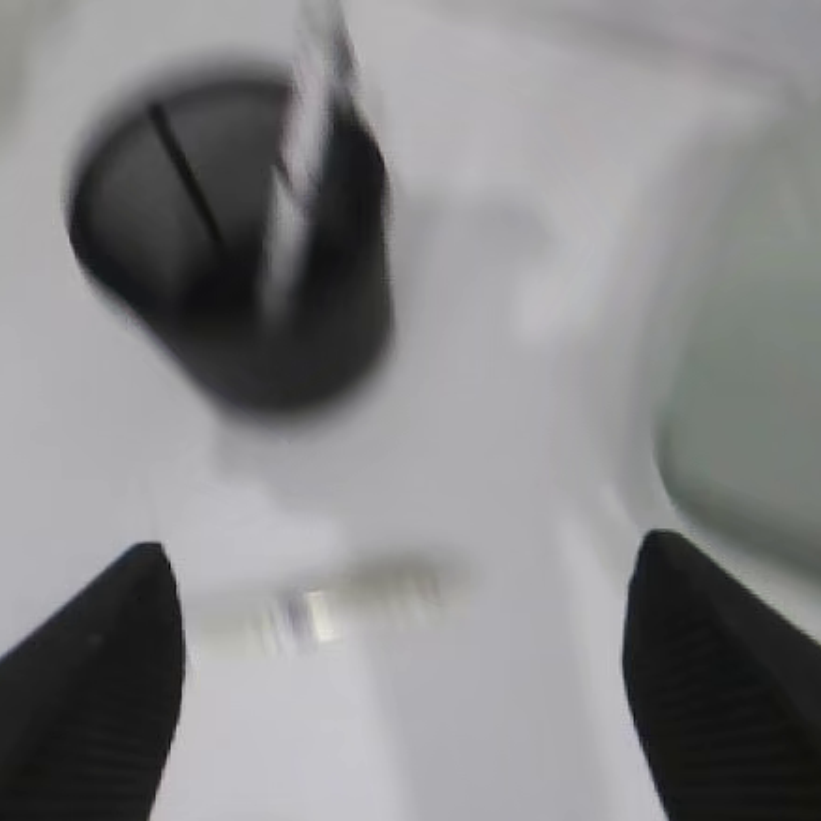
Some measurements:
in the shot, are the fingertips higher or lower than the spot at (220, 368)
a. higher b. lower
b
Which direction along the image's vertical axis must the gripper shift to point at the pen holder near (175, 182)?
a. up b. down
a
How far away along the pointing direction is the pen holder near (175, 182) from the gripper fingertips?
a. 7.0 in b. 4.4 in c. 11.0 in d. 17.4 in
a
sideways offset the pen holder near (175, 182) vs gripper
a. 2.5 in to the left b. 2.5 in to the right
a
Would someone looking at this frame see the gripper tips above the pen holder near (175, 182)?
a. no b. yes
a
